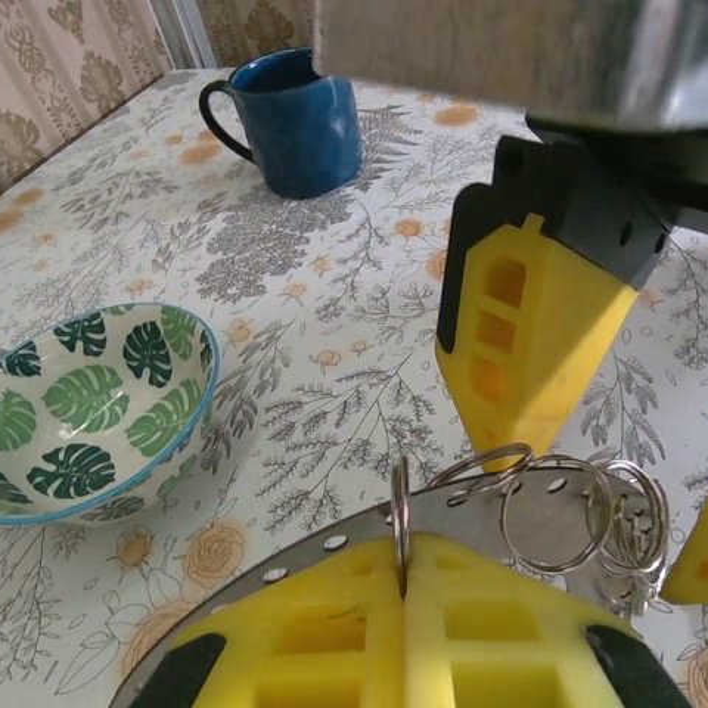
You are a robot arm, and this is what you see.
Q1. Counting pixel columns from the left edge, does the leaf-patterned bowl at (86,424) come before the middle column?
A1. Yes.

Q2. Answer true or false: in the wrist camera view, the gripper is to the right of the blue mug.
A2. True.

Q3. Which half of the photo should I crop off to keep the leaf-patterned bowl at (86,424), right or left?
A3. Right.

